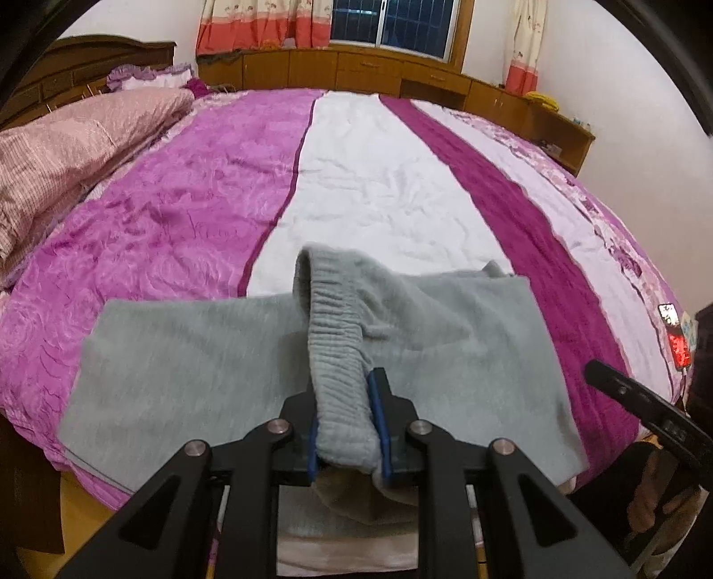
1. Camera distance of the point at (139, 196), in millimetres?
305 mm.
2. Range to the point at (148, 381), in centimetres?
14.7 cm.
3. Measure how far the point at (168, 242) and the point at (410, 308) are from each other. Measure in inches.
10.3 in.
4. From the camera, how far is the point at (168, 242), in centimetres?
25.1 cm.
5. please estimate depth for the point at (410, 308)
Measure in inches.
6.4 in.
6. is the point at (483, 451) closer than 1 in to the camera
No.
